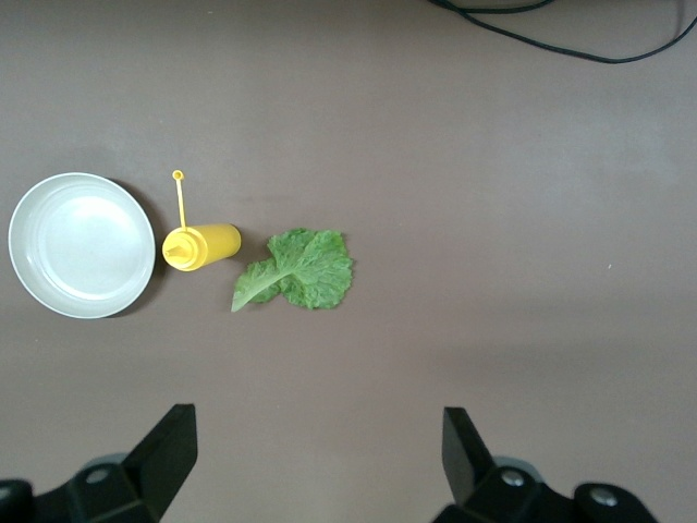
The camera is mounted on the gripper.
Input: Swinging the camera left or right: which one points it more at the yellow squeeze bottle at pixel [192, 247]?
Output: left
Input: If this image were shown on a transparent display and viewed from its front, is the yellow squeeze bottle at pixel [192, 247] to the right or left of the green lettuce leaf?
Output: left
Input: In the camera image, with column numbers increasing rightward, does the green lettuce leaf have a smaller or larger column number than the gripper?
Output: smaller
